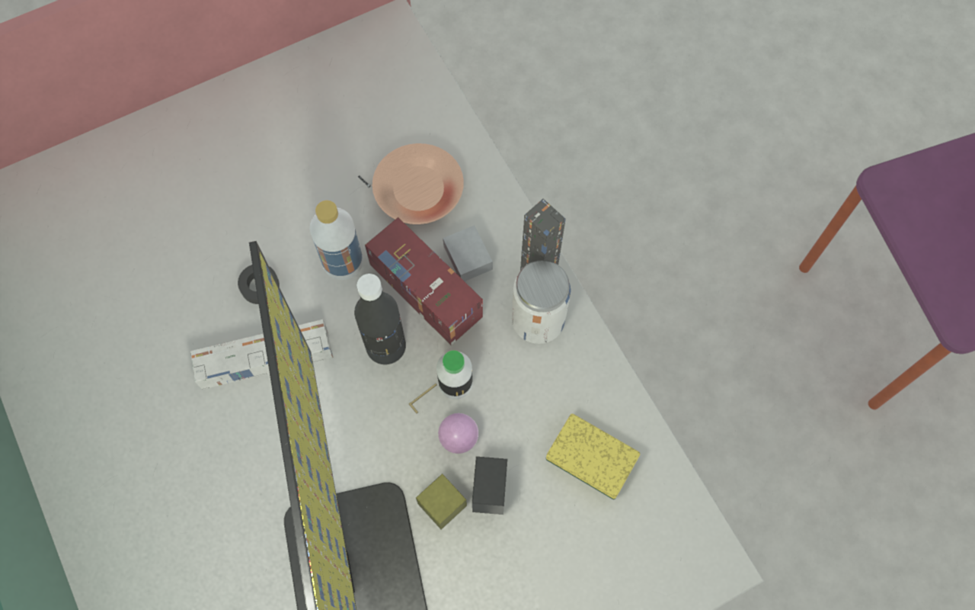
depth at the box located at [424, 280] ... 1.5 m
d_depth(the surface at [717, 333], the jar located at [540, 301]) ... 1.1 m
the surface at [504, 145] to the box located at [424, 280] dist ... 1.3 m
estimated depth of the bottle located at [455, 374] ... 1.4 m
distance camera to the surface at [633, 451] ... 1.4 m
the surface at [486, 201] observed depth ... 1.6 m
